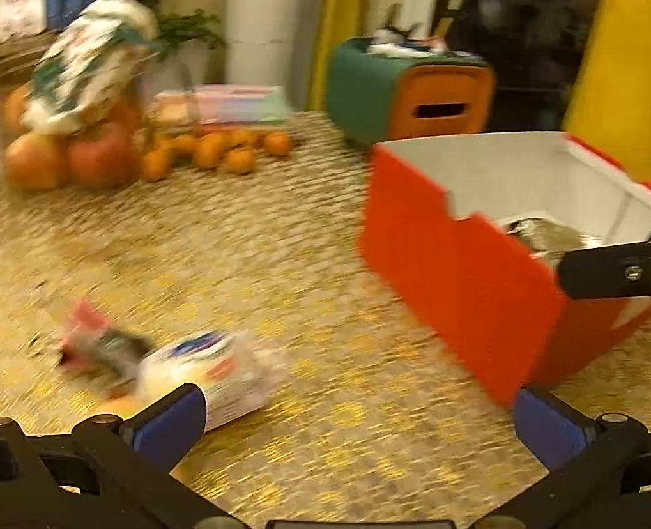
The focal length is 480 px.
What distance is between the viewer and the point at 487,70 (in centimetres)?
58.4

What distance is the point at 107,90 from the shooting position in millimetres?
457

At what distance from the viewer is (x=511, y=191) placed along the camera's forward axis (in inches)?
19.98

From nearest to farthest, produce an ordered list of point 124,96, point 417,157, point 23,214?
point 417,157
point 23,214
point 124,96

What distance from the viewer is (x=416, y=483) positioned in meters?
0.259

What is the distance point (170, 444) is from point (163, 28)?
1.682 metres

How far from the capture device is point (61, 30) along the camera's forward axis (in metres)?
1.440

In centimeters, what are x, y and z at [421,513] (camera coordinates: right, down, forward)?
(5.3, 14.2, 24.2)

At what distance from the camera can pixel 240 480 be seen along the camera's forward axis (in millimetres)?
252

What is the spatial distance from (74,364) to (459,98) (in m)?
0.536

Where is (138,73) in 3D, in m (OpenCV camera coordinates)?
(-0.218, -0.219, 0.491)

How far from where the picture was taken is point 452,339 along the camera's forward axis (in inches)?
13.62

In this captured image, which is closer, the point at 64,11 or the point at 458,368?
the point at 458,368

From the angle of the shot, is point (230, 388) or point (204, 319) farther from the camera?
point (204, 319)

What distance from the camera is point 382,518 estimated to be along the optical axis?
23.9 centimetres

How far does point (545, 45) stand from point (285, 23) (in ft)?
4.451

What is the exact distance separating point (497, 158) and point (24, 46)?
155.5 centimetres

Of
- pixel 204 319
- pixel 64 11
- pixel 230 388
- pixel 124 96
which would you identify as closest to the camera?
pixel 230 388

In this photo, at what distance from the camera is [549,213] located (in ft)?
1.807

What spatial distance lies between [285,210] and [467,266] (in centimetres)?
23.7

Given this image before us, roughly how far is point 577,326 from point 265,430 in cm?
20.6

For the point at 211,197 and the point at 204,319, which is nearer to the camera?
the point at 204,319

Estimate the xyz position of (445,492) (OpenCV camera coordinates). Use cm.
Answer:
(6.9, 13.5, 25.4)
